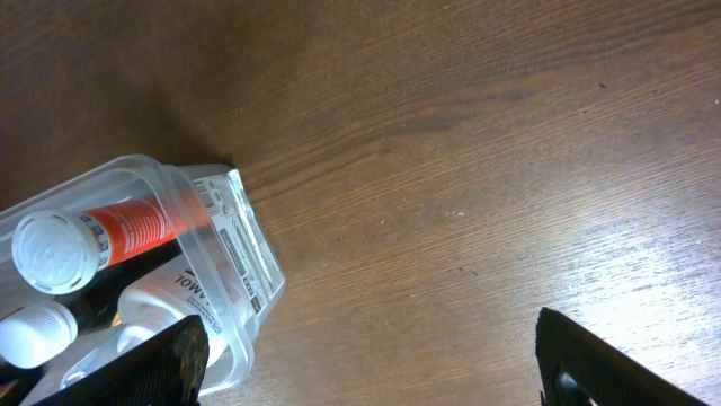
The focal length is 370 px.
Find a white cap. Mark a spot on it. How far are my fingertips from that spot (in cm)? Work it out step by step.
Where the fingertips would meet: pixel (356, 336), depth ≈ 9.5 cm
White cap: pixel (38, 331), depth ≈ 18.6 cm
Forward = object depth − fingertip depth = 18.6 − 9.5 = 9.1 cm
Right of the fingertips ≈ -16.4 cm
Down from the fingertips ≈ 3.2 cm
Straight-line distance = √(forward² + right² + down²) = √(9.1² + (-16.4)² + 3.2²) = 19.0 cm
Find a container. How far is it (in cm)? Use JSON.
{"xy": [231, 259], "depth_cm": 21.2}
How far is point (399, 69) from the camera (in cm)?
24.6
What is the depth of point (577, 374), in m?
0.077
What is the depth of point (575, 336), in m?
0.079
